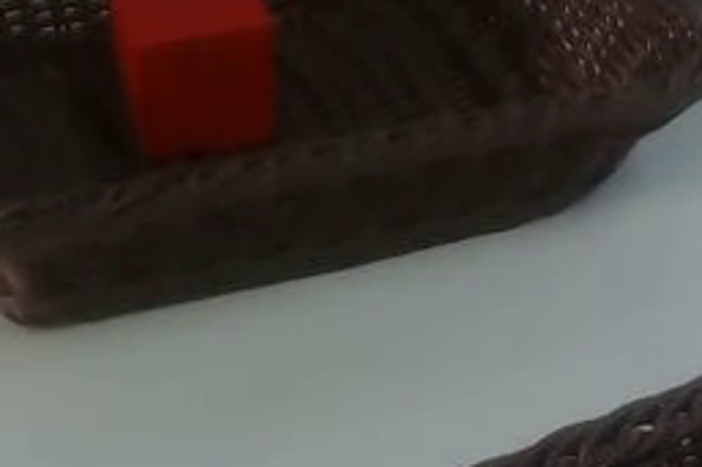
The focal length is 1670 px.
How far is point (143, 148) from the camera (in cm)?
60.0
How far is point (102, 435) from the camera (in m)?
0.541
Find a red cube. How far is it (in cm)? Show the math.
Location: (195, 25)
Opposite edges: (122, 68), (273, 44)
Span in pixels = sqrt((273 - 122)^2 + (68 - 44)^2) = 153 px
Real span: about 5.3 cm
Distance from the camera = focal length * real span / span in pixels = 1670 * 5.3 / 153 = 57.8 cm
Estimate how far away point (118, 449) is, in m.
0.537
